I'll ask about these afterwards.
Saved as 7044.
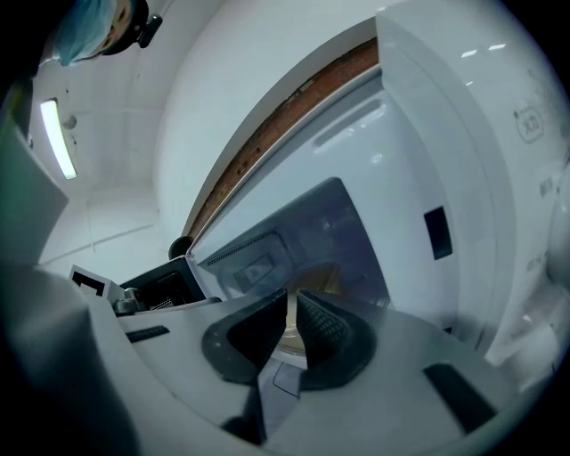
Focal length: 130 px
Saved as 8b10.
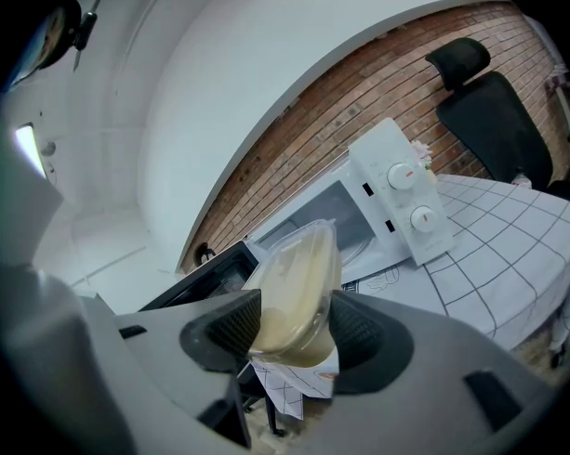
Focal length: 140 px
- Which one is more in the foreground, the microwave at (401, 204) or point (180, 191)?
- the microwave at (401, 204)
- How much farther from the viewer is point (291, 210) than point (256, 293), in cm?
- 20.6 cm
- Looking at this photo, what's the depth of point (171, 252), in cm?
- 180.0 cm
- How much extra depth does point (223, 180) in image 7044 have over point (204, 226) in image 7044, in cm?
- 70.7 cm
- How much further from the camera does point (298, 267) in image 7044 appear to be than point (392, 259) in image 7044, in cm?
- 37.5 cm
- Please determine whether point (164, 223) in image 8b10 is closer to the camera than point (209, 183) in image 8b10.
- no
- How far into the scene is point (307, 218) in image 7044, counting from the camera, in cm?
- 38.2 cm
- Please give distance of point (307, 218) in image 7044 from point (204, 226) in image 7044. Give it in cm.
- 28.6 cm
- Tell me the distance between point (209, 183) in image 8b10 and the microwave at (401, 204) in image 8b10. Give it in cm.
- 99.6 cm
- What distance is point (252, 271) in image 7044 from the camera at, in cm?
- 34.3 cm
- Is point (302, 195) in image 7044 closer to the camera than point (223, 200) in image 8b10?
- yes
